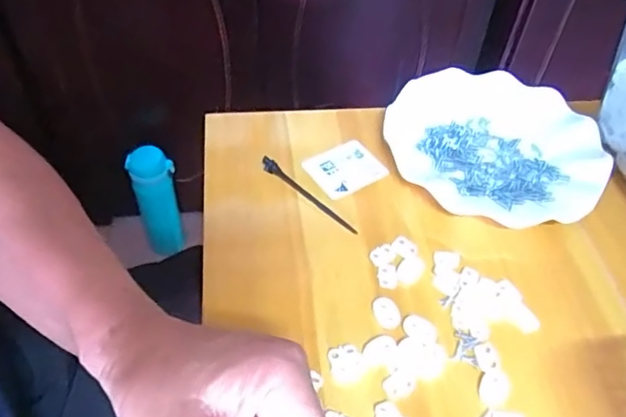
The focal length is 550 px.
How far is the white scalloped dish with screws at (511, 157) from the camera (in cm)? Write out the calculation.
Opposite edges: (384, 118), (612, 174)
Real size ≈ 20.5 cm
Size in pixels = √((612 - 384)² + (174 - 118)²) = 235 px
Distance = focal length · real size / size in pixels = 550 · 20.5 / 235 = 48.0 cm
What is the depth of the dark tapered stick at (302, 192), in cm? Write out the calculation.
Opposite edges: (261, 162), (358, 232)
Real size ≈ 9.7 cm
Size in pixels = √((358 - 261)² + (232 - 162)²) = 120 px
Distance = focal length · real size / size in pixels = 550 · 9.7 / 120 = 44.5 cm
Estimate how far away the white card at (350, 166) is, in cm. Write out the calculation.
Opposite edges: (302, 162), (388, 174)
Real size ≈ 7.5 cm
Size in pixels = √((388 - 302)² + (174 - 162)²) = 87 px
Distance = focal length · real size / size in pixels = 550 · 7.5 / 87 = 47.4 cm
